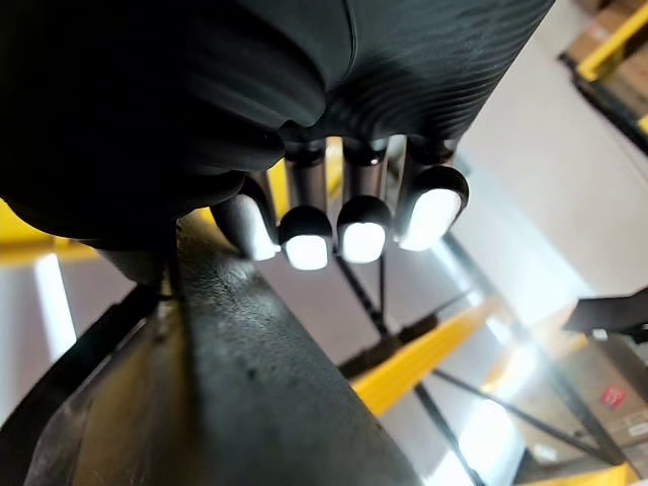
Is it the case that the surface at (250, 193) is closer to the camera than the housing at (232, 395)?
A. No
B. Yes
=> A
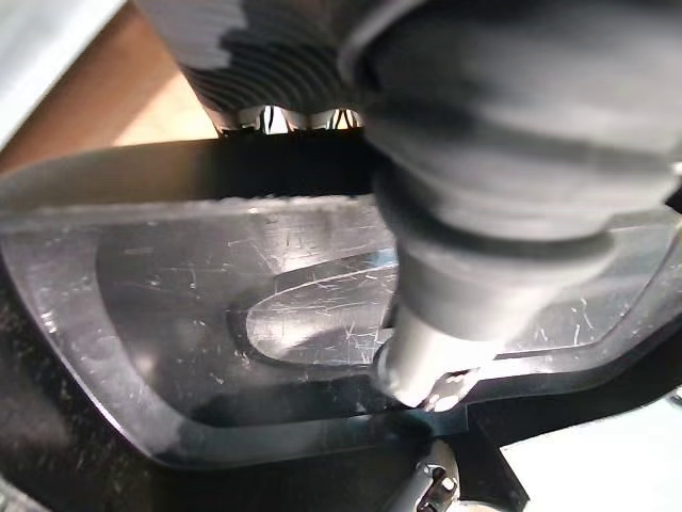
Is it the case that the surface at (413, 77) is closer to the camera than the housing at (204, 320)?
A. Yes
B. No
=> A
